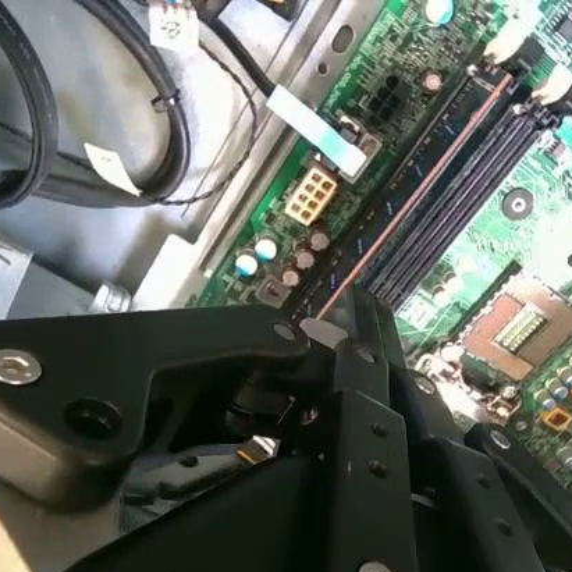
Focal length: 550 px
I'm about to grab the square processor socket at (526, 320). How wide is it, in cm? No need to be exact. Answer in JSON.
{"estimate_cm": 4}
